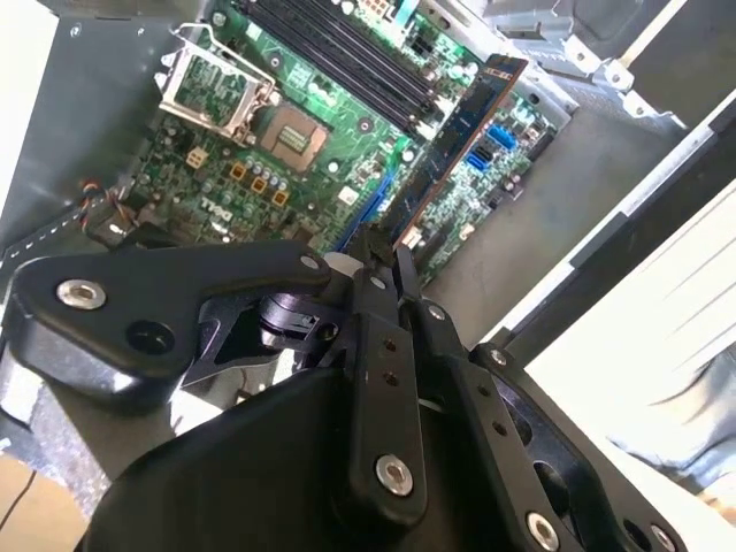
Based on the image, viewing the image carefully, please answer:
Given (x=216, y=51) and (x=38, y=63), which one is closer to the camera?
(x=38, y=63)

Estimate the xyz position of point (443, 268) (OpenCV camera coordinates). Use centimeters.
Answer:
(6.5, -0.6, 38.8)

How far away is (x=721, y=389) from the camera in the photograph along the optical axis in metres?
0.693

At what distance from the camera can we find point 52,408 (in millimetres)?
64

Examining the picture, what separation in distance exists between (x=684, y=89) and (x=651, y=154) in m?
0.042

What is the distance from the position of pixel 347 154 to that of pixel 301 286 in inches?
10.13

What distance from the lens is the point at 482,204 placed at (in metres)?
0.360

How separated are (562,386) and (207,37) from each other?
444mm

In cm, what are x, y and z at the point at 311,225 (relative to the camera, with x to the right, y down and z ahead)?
(-4.5, -4.0, 37.2)

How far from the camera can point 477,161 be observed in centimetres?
33.8

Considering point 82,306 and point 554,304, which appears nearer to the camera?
point 82,306

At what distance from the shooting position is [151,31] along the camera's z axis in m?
0.255

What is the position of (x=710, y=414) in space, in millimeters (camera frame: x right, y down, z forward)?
(546, 222, 715)

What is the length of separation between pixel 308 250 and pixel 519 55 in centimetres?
28.0

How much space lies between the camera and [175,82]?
0.969ft

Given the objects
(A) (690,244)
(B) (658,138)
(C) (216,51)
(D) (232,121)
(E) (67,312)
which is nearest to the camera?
(E) (67,312)

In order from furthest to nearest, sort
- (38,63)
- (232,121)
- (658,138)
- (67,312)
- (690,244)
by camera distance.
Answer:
(690,244)
(232,121)
(658,138)
(38,63)
(67,312)

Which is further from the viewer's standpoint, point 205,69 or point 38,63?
point 205,69

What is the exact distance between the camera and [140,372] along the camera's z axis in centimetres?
6.3

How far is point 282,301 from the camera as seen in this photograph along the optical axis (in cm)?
10.3

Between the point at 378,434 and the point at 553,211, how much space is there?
262mm

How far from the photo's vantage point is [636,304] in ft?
1.361

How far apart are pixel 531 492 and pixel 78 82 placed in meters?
0.251
